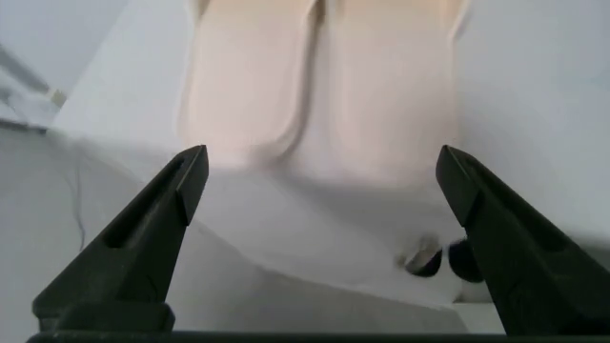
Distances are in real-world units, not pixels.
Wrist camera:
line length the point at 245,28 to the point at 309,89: 80 mm.
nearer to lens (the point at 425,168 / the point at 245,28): The point at 425,168.
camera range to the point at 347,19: 259 mm.
